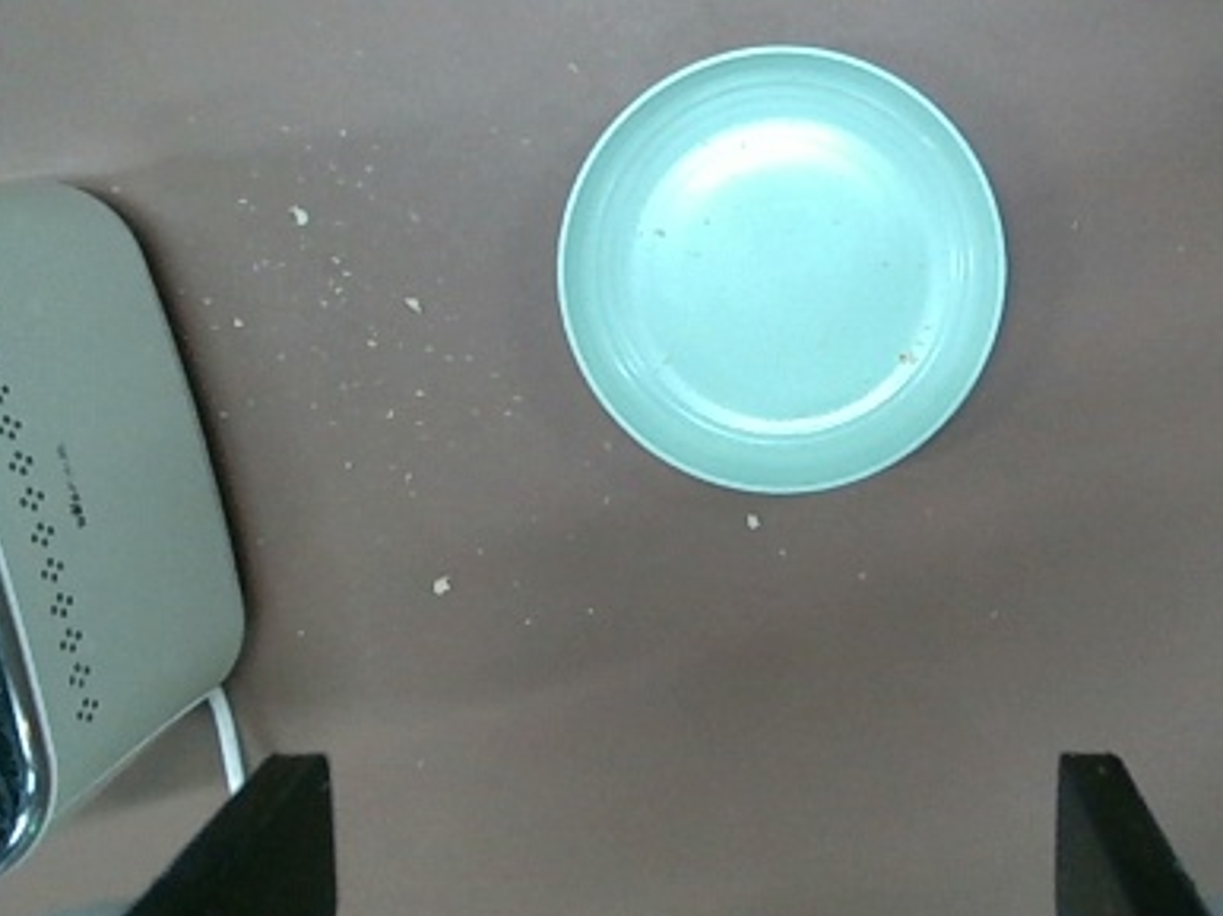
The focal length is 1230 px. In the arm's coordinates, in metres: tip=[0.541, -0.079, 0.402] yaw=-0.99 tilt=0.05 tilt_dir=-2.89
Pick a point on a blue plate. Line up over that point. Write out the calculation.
Blue plate: at (784, 245)
Where the gripper would land: (768, 335)
Error right in the image ≈ 0.007 m
Error up in the image ≈ 0.041 m
Image right, in the arm's axes = (cos(yaw), sin(yaw)) = (cos(-0.99), sin(-0.99)) = (0.549, -0.836)
Image up, in the arm's axes = (-sin(yaw), cos(yaw)) = (0.836, 0.549)
Move = error right * image right + error up * image up = 0.007 * (0.549, -0.836) + 0.041 * (0.836, 0.549) = (0.038, 0.017) m
Goal = tip + move = (0.541, -0.079) + (0.038, 0.017) = (0.579, -0.062) m
Distance to move = sqrt(0.038^2 + 0.017^2) = 0.042 m
Lined up already (within 0.02 m)? 0.042 >= 0.02, so no
